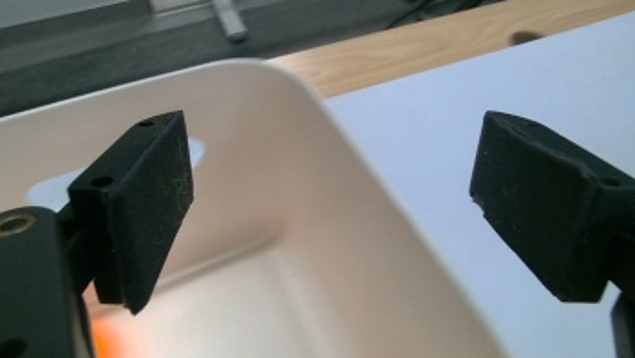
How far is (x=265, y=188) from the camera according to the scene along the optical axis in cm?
23.6

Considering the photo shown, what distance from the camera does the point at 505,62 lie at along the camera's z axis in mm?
411

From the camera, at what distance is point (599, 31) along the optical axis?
1.484 feet

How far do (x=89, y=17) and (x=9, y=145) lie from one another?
67.55 inches

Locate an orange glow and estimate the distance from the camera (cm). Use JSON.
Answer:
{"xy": [109, 349], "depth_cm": 23.1}

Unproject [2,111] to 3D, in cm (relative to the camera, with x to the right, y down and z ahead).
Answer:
(-105.0, -22.6, 126.5)

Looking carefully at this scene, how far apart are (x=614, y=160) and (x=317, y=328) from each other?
29.2 centimetres

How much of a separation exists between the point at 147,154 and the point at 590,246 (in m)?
0.09

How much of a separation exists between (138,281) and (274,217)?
7.15 inches

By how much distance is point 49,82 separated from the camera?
1.35 metres

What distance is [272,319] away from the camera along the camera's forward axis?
0.807ft

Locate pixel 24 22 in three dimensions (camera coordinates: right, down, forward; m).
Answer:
(-1.146, -0.612, 1.478)

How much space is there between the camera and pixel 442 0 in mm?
1749

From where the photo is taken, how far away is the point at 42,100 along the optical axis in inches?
51.19

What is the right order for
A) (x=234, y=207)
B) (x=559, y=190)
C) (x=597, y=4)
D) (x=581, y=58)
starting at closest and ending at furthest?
(x=559, y=190), (x=234, y=207), (x=581, y=58), (x=597, y=4)

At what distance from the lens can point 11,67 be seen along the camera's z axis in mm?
1382

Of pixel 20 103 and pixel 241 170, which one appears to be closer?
pixel 241 170

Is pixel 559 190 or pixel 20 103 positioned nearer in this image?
pixel 559 190
